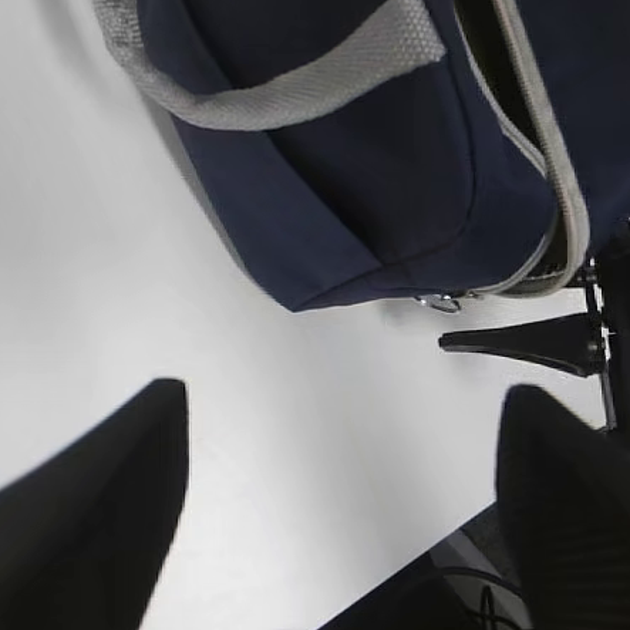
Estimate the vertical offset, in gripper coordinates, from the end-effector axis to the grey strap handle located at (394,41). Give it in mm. 66 millimetres up.
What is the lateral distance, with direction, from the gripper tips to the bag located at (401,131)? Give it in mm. 16 millimetres to the right.
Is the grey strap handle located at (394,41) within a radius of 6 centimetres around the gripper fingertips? No.
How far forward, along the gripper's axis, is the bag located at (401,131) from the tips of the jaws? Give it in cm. 12 centimetres.
